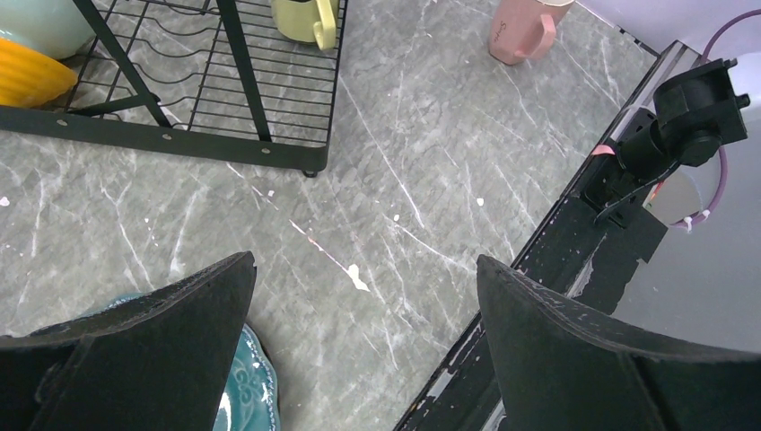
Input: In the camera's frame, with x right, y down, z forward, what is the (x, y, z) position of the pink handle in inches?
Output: (7.8, -8.2, 18.4)
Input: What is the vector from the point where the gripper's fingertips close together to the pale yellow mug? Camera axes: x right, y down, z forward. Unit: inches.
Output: (-3.1, -9.8, 11.7)
